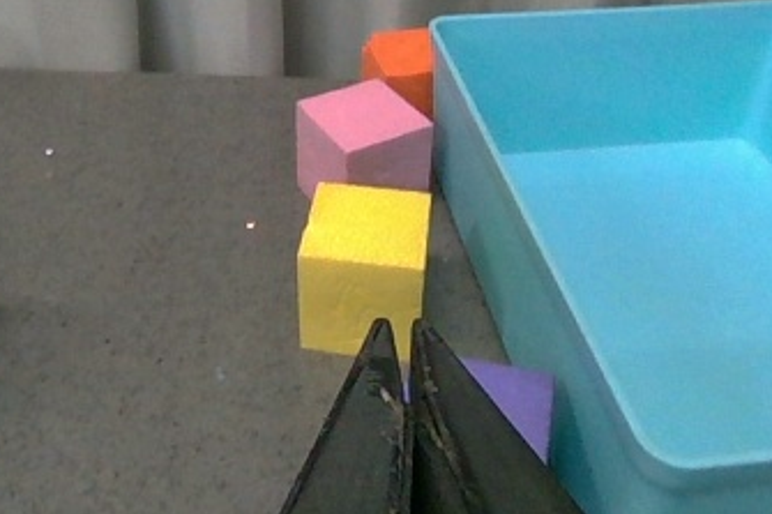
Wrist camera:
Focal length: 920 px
Question: To get the turquoise bin at (763, 263) centred in the shot as soon as possible, should the camera turn right or left? Format: JSON
Answer: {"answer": "right"}

Question: If a hand at the photo's centre retreats from the turquoise bin at (763, 263), does it go left or right? Format: JSON
Answer: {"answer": "left"}

